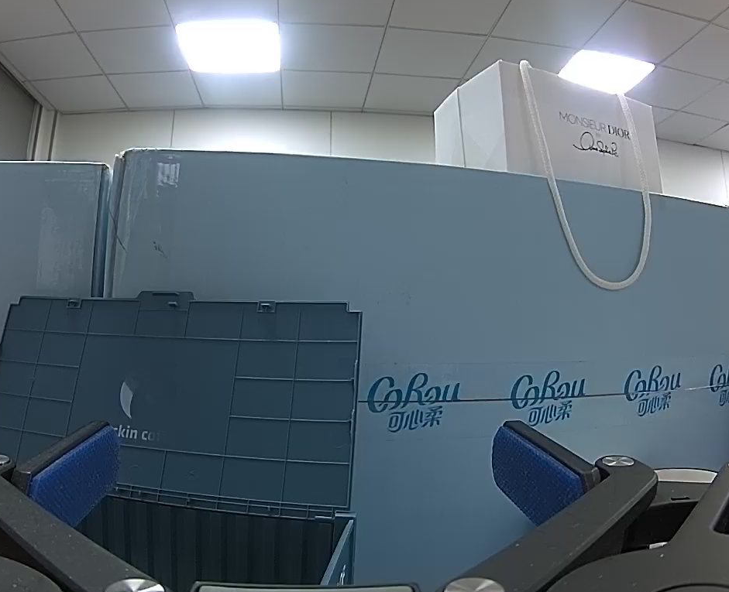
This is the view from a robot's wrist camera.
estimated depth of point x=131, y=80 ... 3.5 m
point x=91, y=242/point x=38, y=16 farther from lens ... point x=38, y=16
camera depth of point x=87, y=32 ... 2.8 m
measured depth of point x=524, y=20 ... 2.9 m
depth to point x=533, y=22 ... 2.9 m
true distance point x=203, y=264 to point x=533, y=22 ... 3.2 m
